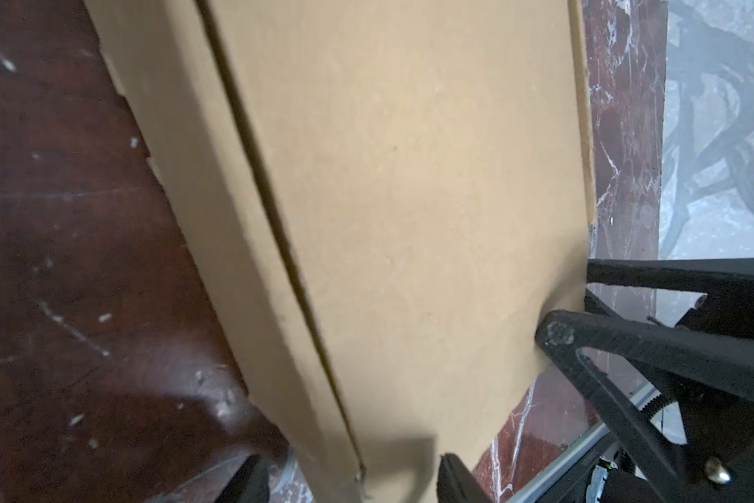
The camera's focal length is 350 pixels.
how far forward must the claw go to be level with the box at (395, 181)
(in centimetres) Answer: It's 2.0 centimetres.
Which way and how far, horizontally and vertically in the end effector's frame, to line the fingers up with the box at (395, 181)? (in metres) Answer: Aligning the claw with the box at (395, 181) in the gripper's frame takes 0.011 metres to the right and 0.069 metres up.
